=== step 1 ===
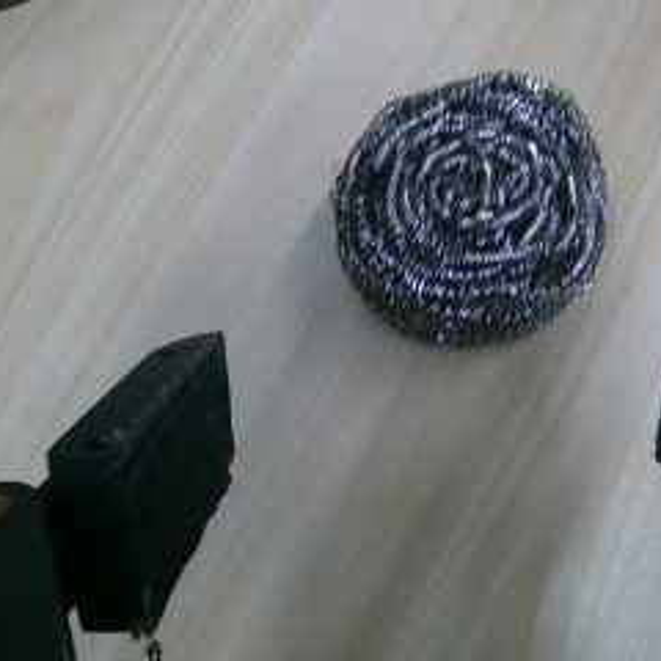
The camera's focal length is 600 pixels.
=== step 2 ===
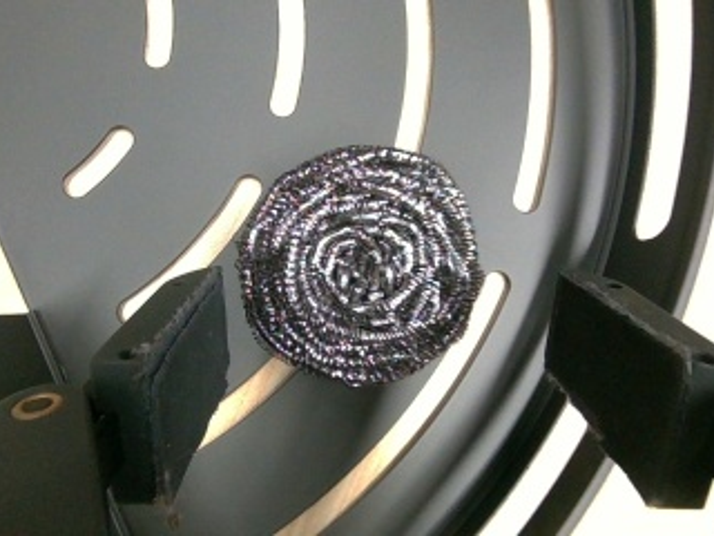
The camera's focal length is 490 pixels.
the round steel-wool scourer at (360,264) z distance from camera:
10.6 centimeters
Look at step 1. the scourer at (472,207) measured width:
5.6 centimeters
